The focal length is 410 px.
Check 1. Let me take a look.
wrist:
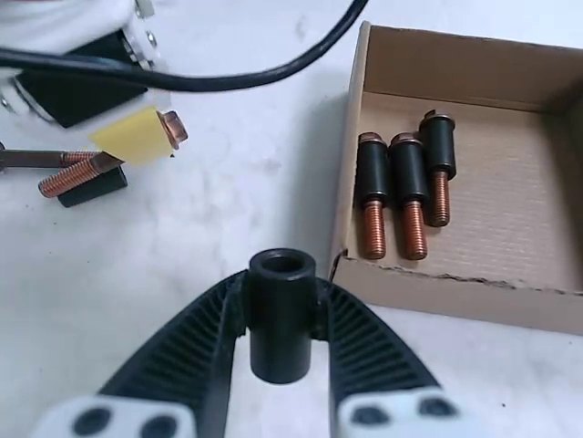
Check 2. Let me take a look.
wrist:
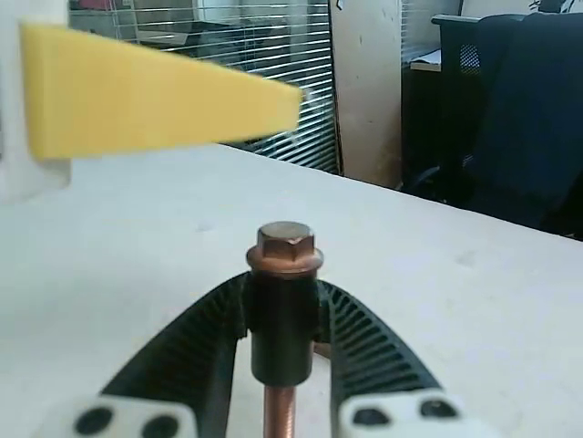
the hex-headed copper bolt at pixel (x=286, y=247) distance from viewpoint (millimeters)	115
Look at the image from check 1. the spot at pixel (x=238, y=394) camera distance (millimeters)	179
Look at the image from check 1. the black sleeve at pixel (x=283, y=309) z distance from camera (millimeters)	117
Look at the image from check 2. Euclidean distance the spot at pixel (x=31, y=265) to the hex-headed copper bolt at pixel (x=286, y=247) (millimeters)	374
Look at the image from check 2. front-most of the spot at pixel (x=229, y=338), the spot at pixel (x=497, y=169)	spot at pixel (x=229, y=338)
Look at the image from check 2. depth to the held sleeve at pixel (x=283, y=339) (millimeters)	121
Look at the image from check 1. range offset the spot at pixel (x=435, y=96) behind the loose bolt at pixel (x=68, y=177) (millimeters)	60
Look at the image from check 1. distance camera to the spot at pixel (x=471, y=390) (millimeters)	181
